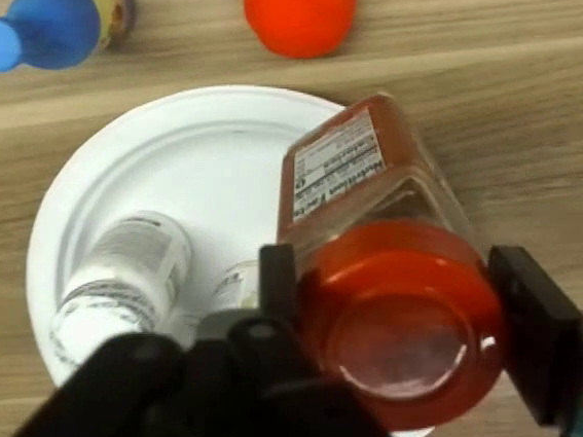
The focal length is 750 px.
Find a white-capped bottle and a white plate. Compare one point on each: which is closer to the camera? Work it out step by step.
White-capped bottle: pixel (123, 286), depth ≈ 30.5 cm
White plate: pixel (183, 160), depth ≈ 35.5 cm
Depths: 30.5 < 35.5
Closer to the camera: white-capped bottle
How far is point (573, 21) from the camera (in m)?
0.32
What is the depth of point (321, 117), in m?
0.33
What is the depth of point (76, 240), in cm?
36.6
